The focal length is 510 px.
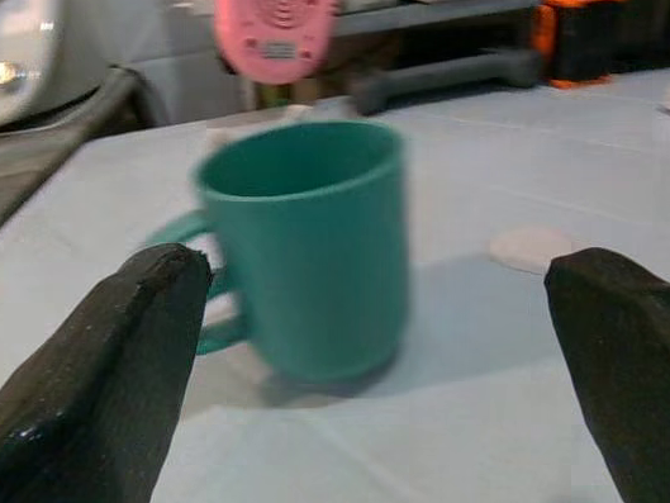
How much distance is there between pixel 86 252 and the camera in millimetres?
357

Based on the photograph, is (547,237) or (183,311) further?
(547,237)

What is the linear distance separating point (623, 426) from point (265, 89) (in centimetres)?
58.7

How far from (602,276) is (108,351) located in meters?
0.076

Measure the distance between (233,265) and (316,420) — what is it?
72mm

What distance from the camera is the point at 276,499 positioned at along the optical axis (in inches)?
7.07

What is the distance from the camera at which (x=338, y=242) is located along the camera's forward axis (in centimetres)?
16.9

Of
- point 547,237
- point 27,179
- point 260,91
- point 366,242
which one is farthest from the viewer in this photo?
point 260,91

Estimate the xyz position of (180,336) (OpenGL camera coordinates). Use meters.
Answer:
(-0.026, -0.014, -0.085)

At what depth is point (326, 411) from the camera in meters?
0.209

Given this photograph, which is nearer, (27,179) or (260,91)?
(27,179)

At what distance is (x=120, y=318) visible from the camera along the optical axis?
68 mm

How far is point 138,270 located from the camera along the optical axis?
8.1cm

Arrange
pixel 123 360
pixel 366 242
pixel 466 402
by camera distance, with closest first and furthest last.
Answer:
pixel 123 360
pixel 366 242
pixel 466 402

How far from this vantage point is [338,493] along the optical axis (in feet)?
0.587

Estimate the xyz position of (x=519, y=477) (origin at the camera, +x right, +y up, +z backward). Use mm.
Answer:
(62, -76, -175)

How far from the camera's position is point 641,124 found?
41.2cm

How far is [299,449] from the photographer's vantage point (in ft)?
0.643

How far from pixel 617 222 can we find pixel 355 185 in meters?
0.207

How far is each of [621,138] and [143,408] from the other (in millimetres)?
422

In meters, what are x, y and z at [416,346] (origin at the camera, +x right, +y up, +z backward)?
(0.036, -0.042, -0.233)

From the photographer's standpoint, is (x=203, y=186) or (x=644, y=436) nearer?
(x=644, y=436)

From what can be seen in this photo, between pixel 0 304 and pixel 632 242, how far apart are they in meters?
0.373
